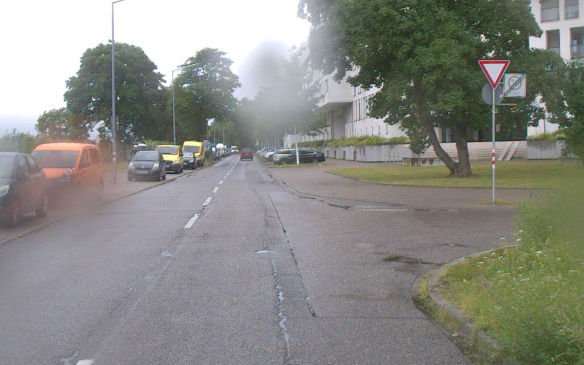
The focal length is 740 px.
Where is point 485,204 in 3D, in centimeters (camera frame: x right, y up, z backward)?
(504, -54, -1964)

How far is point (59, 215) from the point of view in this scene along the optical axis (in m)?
18.4

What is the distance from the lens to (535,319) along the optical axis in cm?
477

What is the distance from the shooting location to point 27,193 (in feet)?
51.6

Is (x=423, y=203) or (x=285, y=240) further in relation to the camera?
(x=423, y=203)

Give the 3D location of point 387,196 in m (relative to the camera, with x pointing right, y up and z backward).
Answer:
(2.99, -0.39, -23.45)

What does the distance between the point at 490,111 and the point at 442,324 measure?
1019 inches

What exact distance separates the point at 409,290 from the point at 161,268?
3.34 m

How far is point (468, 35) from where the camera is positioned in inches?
1150

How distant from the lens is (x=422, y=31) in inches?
1129

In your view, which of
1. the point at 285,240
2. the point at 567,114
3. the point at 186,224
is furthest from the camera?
the point at 567,114

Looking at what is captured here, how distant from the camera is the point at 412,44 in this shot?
28.4 meters

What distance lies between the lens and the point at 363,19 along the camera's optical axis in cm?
2856

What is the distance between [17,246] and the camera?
13.0m

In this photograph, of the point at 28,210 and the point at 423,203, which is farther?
the point at 423,203

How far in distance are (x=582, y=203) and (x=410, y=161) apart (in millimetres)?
43575

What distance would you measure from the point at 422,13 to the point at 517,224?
72.9 ft

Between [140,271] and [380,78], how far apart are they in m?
22.6

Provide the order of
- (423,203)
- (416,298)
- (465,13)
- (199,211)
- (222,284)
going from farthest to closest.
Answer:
(465,13)
(423,203)
(199,211)
(222,284)
(416,298)

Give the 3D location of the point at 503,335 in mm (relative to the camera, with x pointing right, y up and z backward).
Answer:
(1385, -958, -4971)

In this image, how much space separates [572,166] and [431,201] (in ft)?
52.3

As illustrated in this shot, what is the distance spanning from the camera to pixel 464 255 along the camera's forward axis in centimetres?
1065

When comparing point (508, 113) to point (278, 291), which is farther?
point (508, 113)
